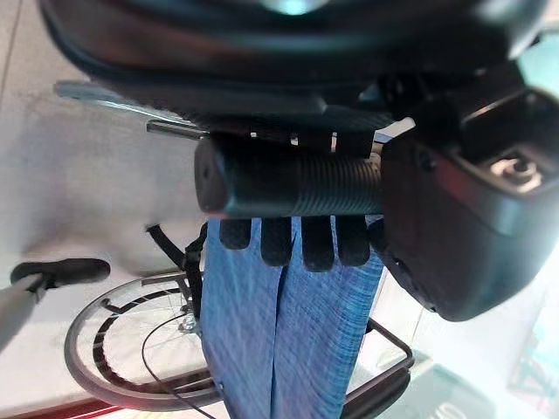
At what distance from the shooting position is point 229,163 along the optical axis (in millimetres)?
75

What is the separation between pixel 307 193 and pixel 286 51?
0.142ft

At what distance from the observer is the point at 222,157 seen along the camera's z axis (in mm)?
76

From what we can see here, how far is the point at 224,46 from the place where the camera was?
0.046 metres

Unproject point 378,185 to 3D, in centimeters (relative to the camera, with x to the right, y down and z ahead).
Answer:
(3.0, -1.2, 9.2)

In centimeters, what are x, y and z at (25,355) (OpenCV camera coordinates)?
(-69.1, 35.4, 66.4)

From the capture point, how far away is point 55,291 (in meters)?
0.661

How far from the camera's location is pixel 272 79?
5.3 centimetres

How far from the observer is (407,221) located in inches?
3.14

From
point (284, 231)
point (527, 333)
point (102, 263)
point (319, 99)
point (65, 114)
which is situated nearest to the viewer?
point (319, 99)

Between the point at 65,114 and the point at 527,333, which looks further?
the point at 527,333

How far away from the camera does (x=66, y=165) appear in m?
0.621

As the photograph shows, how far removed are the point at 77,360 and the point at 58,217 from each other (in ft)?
1.117

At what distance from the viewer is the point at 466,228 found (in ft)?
0.205

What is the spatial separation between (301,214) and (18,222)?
31.94 inches

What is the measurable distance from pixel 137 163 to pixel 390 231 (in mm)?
788

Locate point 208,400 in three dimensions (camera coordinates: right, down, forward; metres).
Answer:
(-0.161, 0.343, 0.499)

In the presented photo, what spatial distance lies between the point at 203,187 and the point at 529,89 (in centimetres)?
8.3

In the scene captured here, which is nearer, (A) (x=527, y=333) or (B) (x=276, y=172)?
(B) (x=276, y=172)

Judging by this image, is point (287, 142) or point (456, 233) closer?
point (456, 233)

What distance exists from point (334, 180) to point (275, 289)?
22.9 cm

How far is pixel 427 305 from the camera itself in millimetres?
88

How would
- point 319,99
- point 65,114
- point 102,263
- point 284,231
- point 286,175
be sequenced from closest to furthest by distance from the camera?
point 319,99, point 286,175, point 284,231, point 65,114, point 102,263
